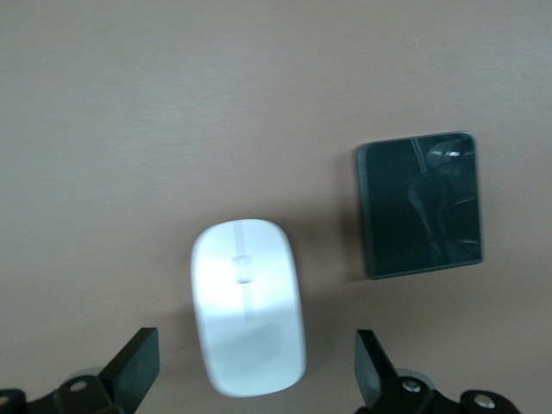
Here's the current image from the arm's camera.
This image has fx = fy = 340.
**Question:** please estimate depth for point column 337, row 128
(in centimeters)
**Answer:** 21.3 centimeters.

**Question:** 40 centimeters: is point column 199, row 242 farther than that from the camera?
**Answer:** No.

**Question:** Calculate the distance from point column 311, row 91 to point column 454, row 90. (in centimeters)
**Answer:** 9.5 centimeters.

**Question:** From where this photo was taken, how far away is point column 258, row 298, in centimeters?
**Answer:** 20.1 centimeters.

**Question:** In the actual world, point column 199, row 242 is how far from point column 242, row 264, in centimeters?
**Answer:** 2.9 centimeters.

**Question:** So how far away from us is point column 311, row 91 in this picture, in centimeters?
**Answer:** 20.9 centimeters.

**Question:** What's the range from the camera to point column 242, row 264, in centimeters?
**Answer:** 20.1 centimeters.

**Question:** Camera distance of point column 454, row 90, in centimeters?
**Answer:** 21.6 centimeters.

